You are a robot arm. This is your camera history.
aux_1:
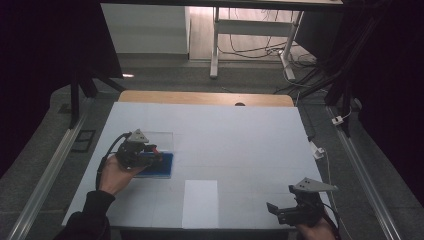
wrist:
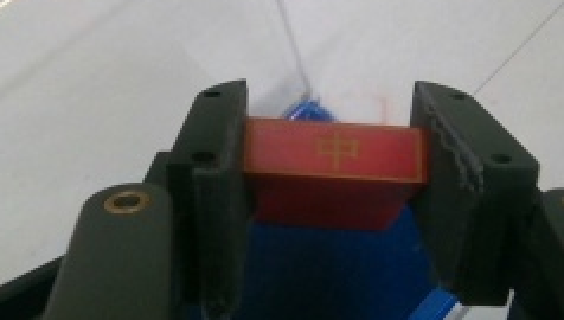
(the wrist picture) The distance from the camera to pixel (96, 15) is 0.223 m.
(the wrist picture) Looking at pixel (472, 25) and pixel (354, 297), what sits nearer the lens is pixel (354, 297).
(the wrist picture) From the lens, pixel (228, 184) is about 0.081 m away.
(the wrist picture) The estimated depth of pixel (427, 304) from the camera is 0.155 m.
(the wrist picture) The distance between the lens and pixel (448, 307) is 0.154 m.
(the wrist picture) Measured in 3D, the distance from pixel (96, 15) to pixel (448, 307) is 0.182 m.
